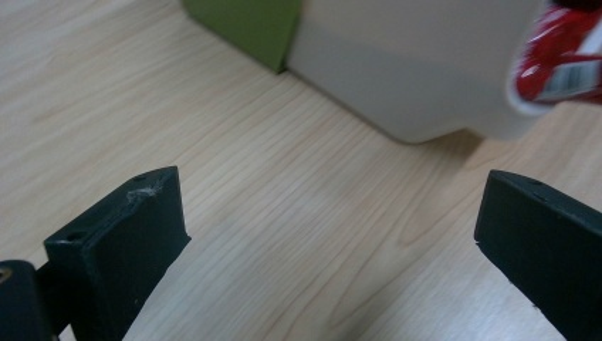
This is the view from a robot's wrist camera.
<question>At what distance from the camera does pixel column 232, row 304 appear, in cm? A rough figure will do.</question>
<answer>14cm</answer>
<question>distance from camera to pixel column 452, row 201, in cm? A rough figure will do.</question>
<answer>16cm</answer>
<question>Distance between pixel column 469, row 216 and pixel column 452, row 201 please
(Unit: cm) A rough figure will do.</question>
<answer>1cm</answer>
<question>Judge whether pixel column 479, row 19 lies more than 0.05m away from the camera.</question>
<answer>yep</answer>
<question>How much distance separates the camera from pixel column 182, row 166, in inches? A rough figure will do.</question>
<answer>7in</answer>
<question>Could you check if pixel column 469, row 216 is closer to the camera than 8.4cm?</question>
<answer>nope</answer>
